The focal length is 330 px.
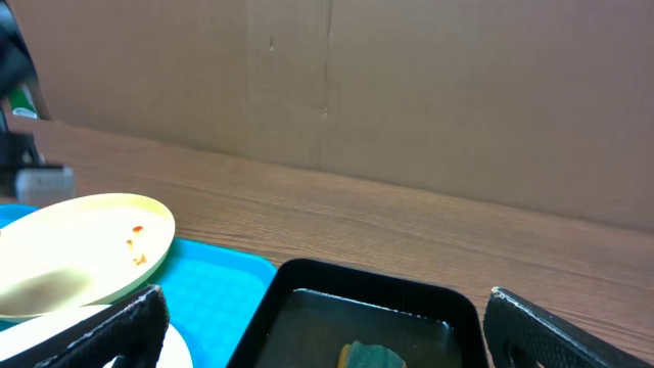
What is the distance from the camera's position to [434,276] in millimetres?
397

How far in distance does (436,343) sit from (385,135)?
37.6 cm

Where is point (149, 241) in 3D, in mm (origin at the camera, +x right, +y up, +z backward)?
(-201, -68, -380)

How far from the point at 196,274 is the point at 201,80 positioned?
0.431 metres

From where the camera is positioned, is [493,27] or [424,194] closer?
[493,27]

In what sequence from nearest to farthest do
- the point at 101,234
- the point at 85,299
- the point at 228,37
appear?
the point at 85,299
the point at 101,234
the point at 228,37

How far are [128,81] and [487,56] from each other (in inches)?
27.70

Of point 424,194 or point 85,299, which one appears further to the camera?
point 424,194

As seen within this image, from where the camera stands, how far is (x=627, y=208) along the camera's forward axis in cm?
53.6

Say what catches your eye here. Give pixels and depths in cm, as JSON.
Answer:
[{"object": "black tray", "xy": [306, 271], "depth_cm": 34.3}]

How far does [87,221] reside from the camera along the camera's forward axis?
1.326 feet

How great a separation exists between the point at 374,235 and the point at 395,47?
302 mm

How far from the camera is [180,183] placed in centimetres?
56.3

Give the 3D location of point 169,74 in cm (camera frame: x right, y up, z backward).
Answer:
(-31.4, 22.0, -66.9)

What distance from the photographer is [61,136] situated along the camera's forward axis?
71.5cm

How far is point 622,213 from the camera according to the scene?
541 millimetres

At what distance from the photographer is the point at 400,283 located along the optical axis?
32.5 cm

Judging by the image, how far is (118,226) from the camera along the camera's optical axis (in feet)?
1.325
